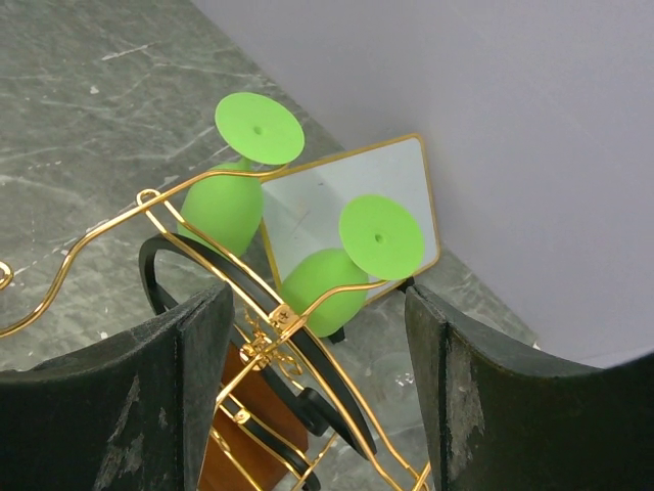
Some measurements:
| range to the point at (x=326, y=368) | 9.3 inches |
| nearer of the point at (x=217, y=269) and the point at (x=188, y=114) | the point at (x=217, y=269) |
| the point at (x=615, y=129) depth estimate | 17.8 inches |
| lens-to-point at (x=505, y=362) distance | 2.9 inches |
| distance between the point at (x=326, y=368) and the point at (x=505, y=362) | 6.8 inches |
| distance camera to the point at (x=522, y=189) | 22.3 inches |
